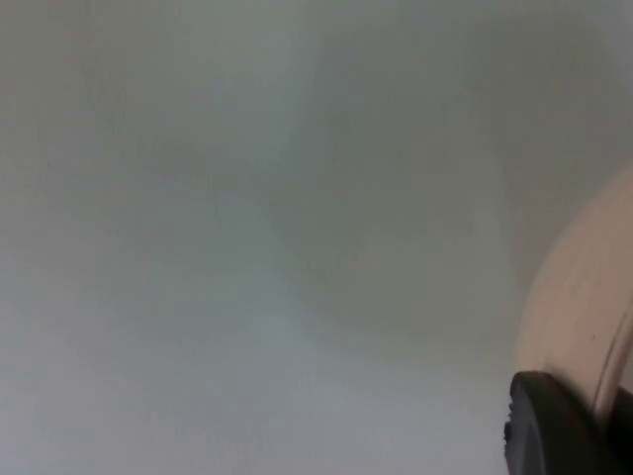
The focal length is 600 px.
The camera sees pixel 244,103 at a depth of 8 inches.
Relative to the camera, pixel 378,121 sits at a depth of 8 inches.
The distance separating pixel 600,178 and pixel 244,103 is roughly 5 inches.
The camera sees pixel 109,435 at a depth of 8 inches.
